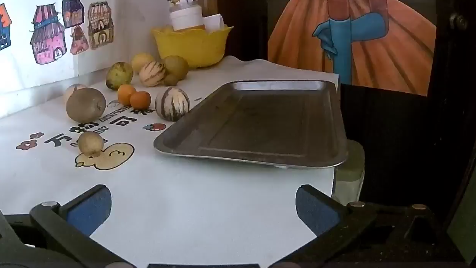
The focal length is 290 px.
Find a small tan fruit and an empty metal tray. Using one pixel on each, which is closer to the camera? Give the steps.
Small tan fruit: pixel (90, 144), depth ≈ 29.9 cm
Empty metal tray: pixel (261, 123), depth ≈ 37.6 cm
Depths: 29.9 < 37.6
Closer: small tan fruit
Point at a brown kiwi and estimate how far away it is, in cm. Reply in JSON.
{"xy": [86, 104], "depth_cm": 37.8}
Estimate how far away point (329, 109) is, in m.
0.383
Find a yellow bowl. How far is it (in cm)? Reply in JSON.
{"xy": [191, 46], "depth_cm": 65.0}
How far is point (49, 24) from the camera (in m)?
0.456
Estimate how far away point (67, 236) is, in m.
0.066
